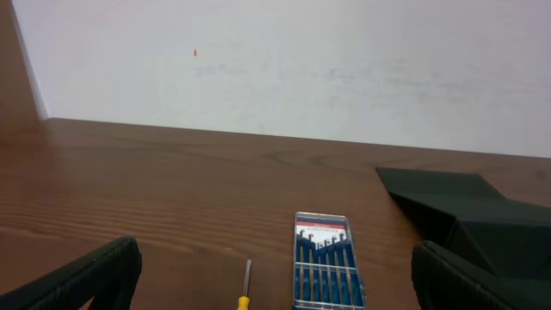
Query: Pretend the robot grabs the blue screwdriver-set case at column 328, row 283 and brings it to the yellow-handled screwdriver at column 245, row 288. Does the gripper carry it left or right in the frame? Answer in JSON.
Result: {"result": "left"}
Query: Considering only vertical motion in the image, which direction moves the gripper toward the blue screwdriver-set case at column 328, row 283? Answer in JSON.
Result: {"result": "down"}
